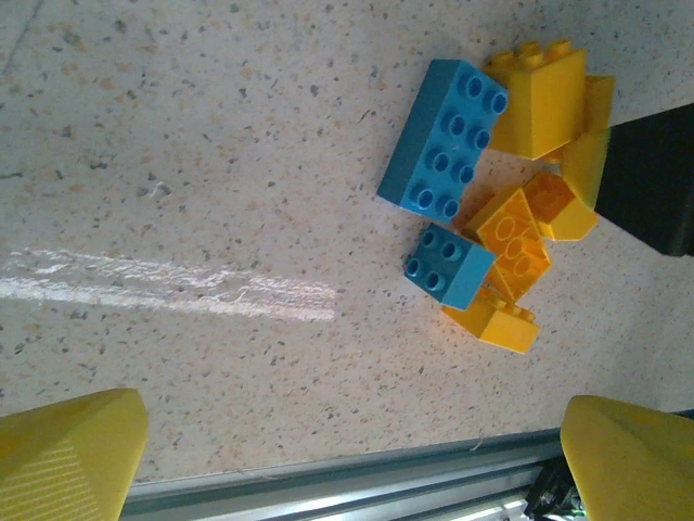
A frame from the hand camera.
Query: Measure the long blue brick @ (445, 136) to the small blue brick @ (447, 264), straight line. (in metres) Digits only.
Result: 0.059
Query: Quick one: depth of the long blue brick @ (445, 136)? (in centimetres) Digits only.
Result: 17.7
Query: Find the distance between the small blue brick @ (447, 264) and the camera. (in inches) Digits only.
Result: 7.9
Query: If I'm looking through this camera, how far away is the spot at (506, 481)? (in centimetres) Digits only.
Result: 38.4
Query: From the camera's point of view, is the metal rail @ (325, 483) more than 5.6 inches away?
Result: Yes.
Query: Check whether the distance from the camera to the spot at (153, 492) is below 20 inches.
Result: Yes.
